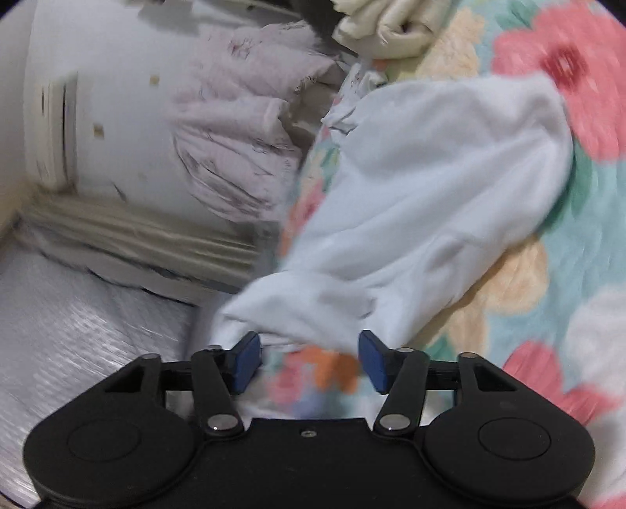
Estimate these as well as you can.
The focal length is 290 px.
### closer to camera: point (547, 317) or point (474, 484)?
Between point (474, 484) and point (547, 317), the nearer to the camera turns out to be point (474, 484).

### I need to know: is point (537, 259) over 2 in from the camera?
yes

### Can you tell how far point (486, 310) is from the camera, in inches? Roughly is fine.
The distance from the camera to point (486, 310) is 6 in.

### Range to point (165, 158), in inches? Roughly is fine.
Seen from the camera, point (165, 158) lies at a depth of 59 in.

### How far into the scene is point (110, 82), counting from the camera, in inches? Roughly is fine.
The camera is separated from point (110, 82) by 43 in.

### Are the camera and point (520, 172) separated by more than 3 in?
yes

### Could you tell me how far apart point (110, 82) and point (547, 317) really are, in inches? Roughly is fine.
Point (110, 82) and point (547, 317) are 75 in apart.

